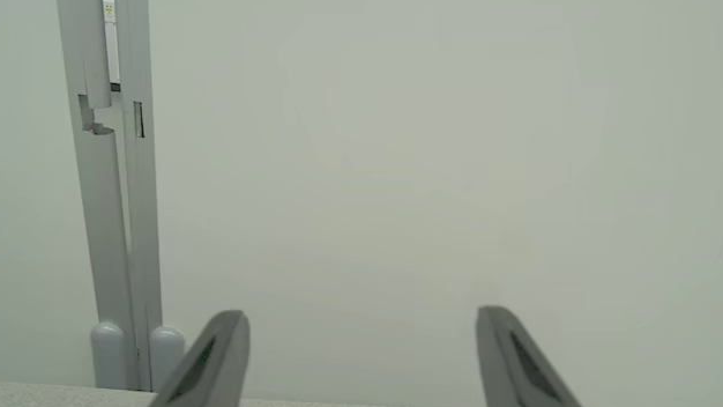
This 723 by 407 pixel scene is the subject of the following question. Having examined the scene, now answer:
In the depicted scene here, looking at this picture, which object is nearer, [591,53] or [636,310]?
[591,53]

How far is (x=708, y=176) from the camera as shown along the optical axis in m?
0.614

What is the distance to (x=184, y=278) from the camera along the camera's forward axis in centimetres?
63.2

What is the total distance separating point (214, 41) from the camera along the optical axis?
0.550m

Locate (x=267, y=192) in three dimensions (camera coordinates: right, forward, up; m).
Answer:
(-0.098, 0.601, 0.010)

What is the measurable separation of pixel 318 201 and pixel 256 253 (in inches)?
3.61

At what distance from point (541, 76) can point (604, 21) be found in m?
0.072

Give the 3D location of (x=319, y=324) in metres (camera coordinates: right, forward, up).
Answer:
(-0.049, 0.658, -0.143)

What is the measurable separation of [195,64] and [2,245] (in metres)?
0.302

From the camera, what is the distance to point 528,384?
8.7cm

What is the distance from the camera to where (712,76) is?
579mm

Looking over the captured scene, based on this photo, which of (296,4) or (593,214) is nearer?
(296,4)

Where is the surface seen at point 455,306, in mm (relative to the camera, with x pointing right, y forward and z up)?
(110, 657, -121)

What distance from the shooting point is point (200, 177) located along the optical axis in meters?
0.594

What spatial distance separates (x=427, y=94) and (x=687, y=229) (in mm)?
328

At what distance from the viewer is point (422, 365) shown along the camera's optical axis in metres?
0.685

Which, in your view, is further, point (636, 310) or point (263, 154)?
point (636, 310)

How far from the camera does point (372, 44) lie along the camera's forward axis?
55.7 centimetres

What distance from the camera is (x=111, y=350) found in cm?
65.7

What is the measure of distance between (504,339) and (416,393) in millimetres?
636

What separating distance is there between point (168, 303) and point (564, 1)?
1.686 ft
